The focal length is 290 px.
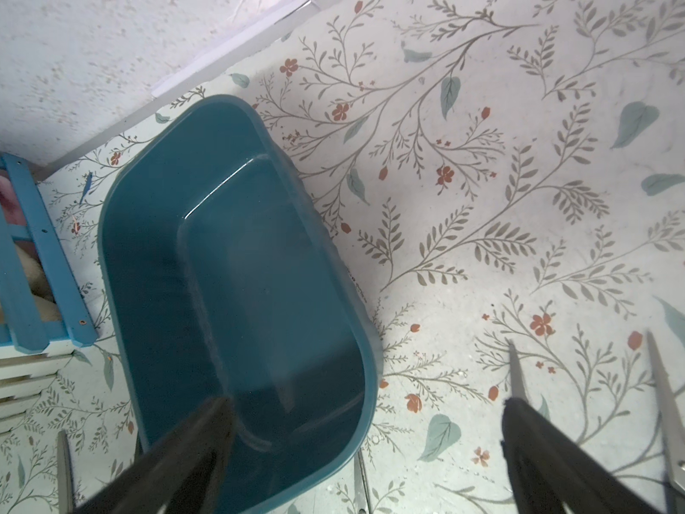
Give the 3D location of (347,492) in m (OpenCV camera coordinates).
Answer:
(0.005, 0.157, 0.208)

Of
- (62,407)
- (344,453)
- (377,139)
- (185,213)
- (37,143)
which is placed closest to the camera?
(344,453)

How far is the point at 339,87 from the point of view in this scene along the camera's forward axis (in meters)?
0.255

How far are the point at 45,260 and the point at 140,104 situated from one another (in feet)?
0.666

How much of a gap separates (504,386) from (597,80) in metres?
0.199

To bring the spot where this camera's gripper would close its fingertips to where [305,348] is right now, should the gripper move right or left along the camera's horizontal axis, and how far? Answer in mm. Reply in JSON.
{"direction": "left", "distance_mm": 37}

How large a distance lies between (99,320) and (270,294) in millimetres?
220

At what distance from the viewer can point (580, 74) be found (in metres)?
0.182

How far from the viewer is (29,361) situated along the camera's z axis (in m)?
0.318

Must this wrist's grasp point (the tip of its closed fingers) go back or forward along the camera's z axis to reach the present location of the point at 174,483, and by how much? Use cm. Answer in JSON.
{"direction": "back", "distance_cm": 2.0}

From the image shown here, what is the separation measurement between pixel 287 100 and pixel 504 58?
186mm

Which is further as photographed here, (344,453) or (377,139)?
(377,139)

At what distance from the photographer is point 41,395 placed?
1.173 ft

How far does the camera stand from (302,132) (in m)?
0.264

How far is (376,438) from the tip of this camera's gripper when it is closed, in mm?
132

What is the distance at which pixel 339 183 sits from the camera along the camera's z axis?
0.243 metres

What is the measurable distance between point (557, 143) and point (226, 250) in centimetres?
27.9

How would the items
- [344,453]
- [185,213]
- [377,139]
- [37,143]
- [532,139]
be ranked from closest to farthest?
[344,453], [532,139], [377,139], [185,213], [37,143]

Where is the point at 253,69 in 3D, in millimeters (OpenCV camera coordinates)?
(-89, -178, 297)

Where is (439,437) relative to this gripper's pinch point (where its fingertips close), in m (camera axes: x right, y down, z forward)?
(0.058, 0.064, 0.094)

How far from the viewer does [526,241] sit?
183 millimetres

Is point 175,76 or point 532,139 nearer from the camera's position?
point 532,139

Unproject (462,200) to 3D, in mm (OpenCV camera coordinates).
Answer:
(88, -38, 202)

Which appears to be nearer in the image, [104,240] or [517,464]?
[517,464]

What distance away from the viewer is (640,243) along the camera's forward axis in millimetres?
159

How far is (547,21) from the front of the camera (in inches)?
7.64

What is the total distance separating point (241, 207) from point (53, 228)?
28.5 cm
